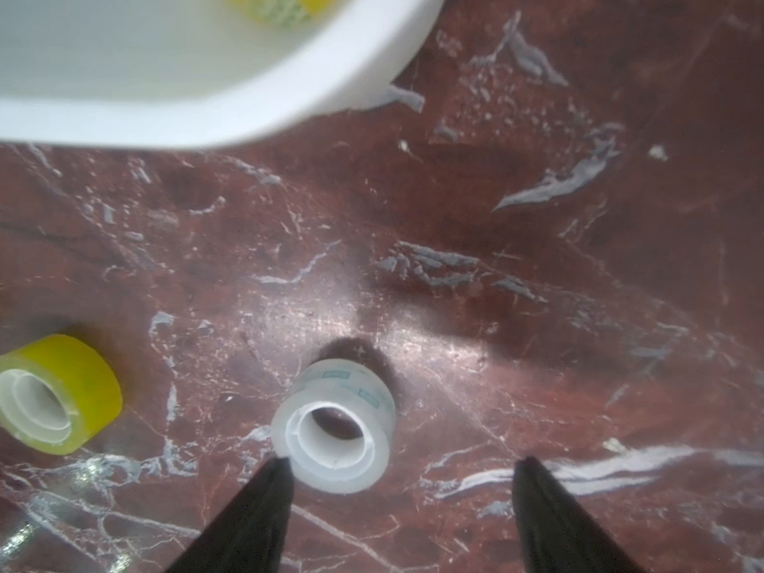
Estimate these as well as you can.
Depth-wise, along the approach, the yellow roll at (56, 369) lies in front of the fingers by 45 mm.
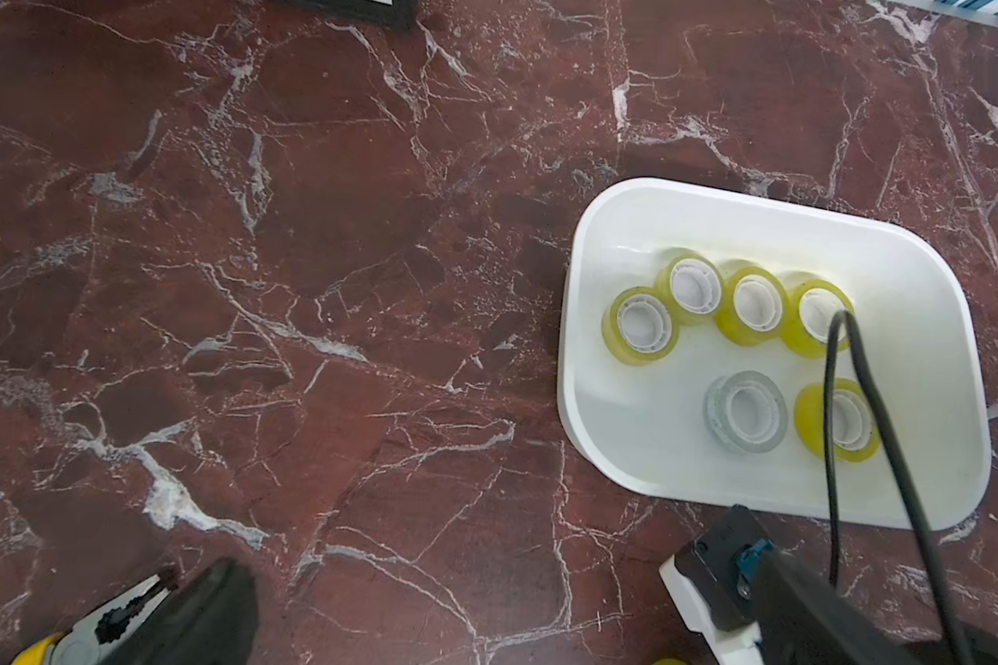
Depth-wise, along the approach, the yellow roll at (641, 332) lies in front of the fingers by 228 mm.
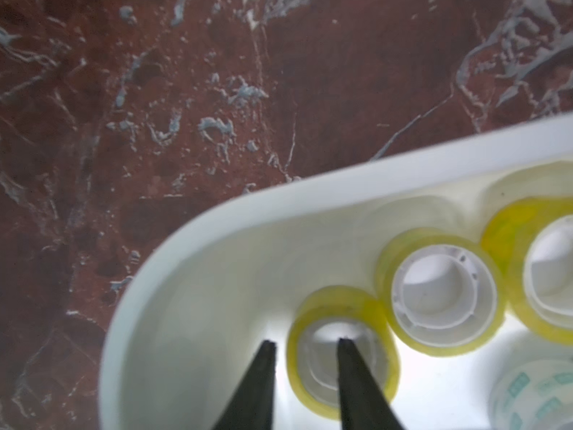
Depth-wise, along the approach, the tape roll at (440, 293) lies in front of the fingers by 15 mm.
